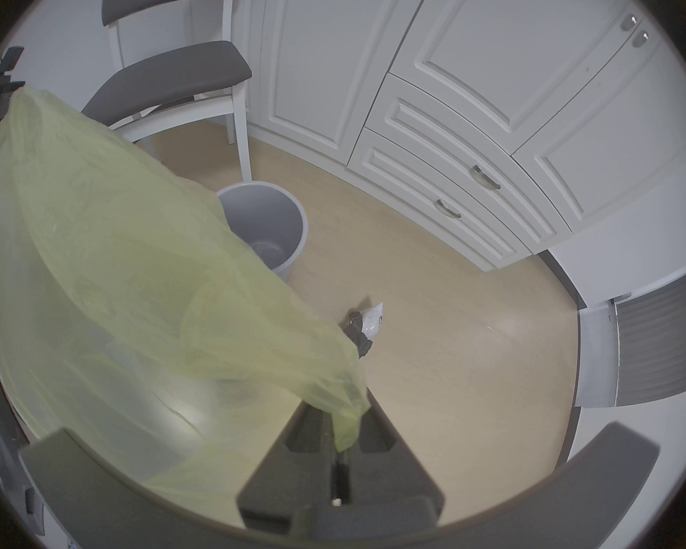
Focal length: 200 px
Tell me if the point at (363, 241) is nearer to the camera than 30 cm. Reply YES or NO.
NO
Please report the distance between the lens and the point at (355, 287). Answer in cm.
64.4 cm
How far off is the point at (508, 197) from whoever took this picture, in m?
0.506 m
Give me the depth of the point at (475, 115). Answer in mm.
368 mm
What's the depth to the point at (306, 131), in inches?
24.4 in
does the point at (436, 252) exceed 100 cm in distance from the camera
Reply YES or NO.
NO
